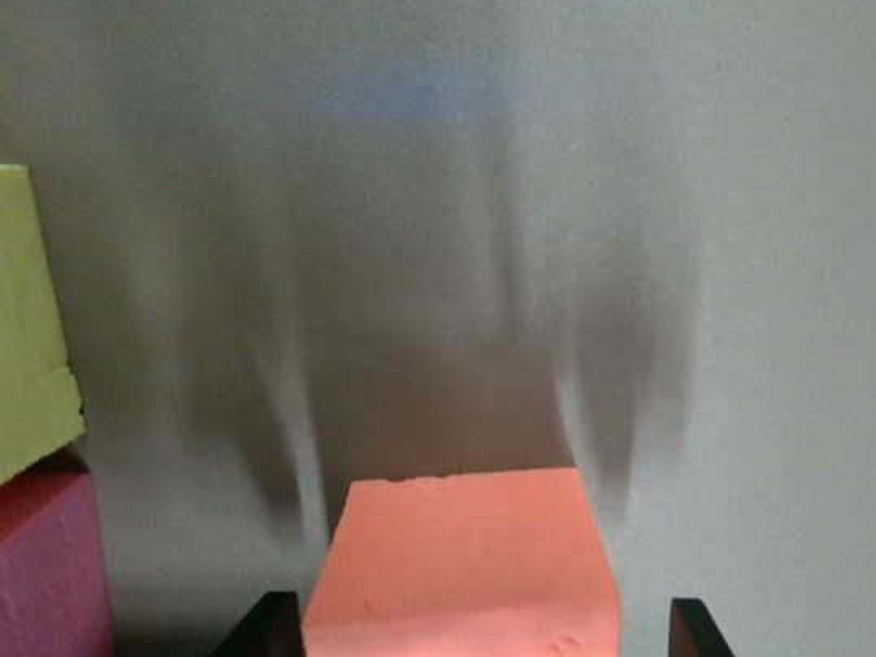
Operator: Teleop question: on the wrist feed, do I drive up or down to aim at the orange block @ column 465, row 622?
Robot: Up.
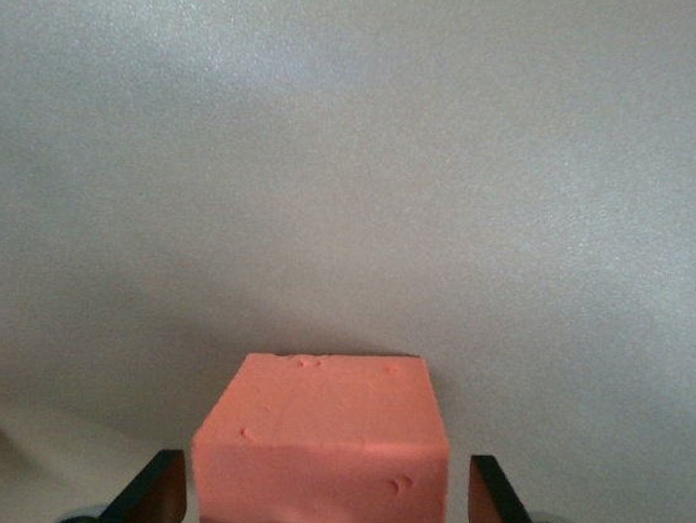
Operator: Teleop question: on the wrist feed, do I drive up or down to aim at the orange cube @ column 319, row 471?
Robot: Up.
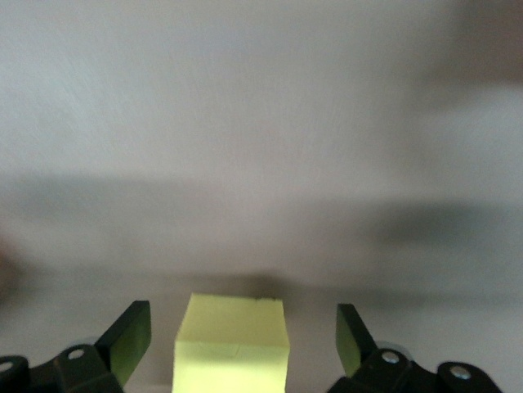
Operator: Teleop question: on the wrist feed, do I drive up or down to aim at the yellow cube @ column 232, row 341?
Robot: Down.
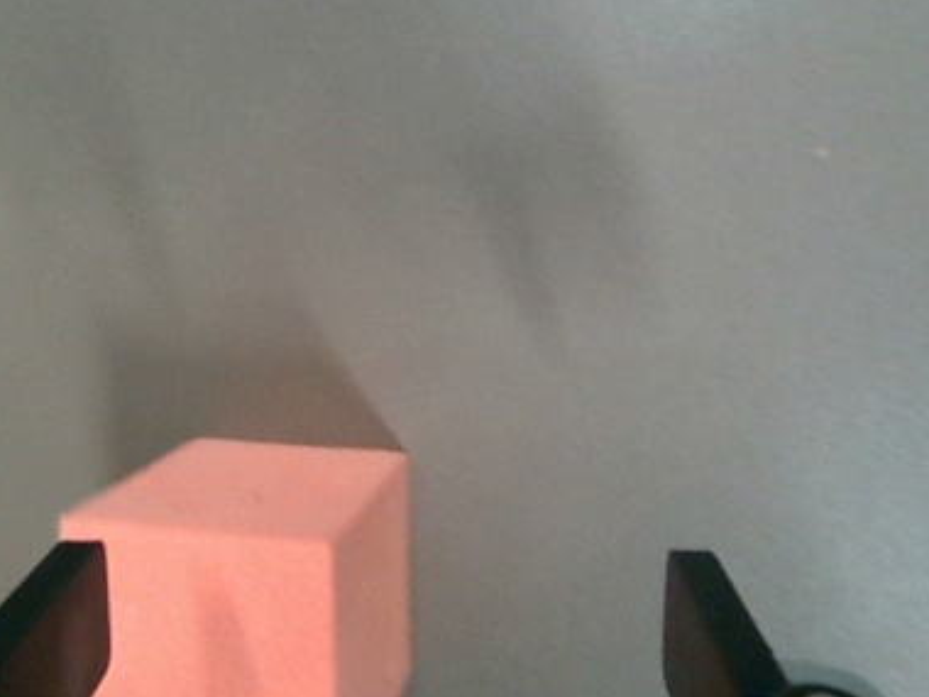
Operator: Teleop question: on the wrist feed, do I drive up or down to aim at the loose orange cube @ column 243, row 617?
Robot: Down.
